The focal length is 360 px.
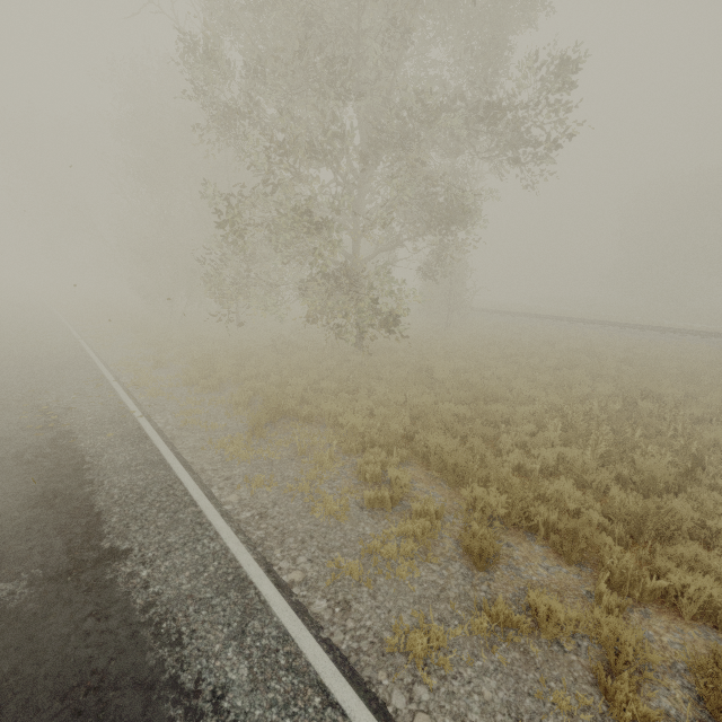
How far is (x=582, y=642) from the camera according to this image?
3824 millimetres

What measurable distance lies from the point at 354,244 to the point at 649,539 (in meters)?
13.3

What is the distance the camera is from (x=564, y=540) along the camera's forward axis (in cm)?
512

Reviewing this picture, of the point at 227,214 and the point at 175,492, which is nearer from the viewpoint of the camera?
the point at 175,492

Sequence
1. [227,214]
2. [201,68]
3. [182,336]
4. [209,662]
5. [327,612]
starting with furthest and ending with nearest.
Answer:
[182,336] > [201,68] > [227,214] > [327,612] > [209,662]

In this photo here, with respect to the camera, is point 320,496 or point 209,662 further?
point 320,496

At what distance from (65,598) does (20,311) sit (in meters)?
28.7

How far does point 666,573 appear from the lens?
4.54 meters

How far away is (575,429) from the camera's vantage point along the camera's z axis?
854 cm

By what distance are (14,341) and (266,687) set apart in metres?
19.1

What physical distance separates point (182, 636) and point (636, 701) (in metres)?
4.25

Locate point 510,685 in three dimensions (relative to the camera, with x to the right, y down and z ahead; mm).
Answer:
(1409, 3057, 3402)

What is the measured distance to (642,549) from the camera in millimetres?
5418

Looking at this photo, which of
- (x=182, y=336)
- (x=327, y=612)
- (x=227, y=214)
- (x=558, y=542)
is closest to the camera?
(x=327, y=612)

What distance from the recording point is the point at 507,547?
5125mm

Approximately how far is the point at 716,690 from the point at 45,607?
641 cm

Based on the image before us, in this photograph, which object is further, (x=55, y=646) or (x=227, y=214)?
(x=227, y=214)

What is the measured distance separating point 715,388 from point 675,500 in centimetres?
910

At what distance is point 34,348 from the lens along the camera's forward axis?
1455 cm

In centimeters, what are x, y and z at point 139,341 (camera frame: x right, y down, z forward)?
(-1018, -91, 1658)

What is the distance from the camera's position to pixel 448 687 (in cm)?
337

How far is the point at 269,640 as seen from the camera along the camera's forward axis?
356 cm
